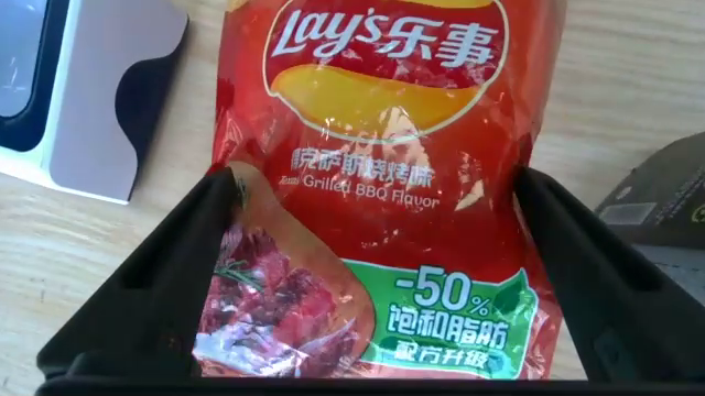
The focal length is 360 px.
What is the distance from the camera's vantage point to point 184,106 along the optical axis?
0.649 feet

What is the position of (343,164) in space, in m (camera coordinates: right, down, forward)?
(-0.002, -0.009, 0.100)

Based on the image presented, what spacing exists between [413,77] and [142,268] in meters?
0.08

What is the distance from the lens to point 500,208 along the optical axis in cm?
10.4

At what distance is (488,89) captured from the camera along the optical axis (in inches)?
3.97

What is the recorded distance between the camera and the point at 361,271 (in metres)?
0.10

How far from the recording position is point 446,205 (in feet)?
0.33

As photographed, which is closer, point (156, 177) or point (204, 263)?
point (204, 263)

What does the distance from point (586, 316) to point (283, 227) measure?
0.08m

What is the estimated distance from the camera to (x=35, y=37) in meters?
0.13

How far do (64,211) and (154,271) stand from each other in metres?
0.16

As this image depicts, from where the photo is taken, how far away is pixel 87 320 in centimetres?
6.5

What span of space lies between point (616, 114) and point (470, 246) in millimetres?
127

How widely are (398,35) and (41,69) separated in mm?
133

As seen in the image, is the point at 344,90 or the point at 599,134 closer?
the point at 344,90

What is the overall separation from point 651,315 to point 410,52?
8.3 cm

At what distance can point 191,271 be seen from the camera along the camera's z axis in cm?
8.4

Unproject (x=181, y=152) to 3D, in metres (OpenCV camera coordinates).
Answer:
(-0.092, -0.025, 0.194)

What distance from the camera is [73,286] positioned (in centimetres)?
18.6

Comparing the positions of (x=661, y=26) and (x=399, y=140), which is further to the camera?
(x=661, y=26)

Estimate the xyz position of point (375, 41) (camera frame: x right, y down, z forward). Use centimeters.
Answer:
(0.7, -4.5, 10.2)
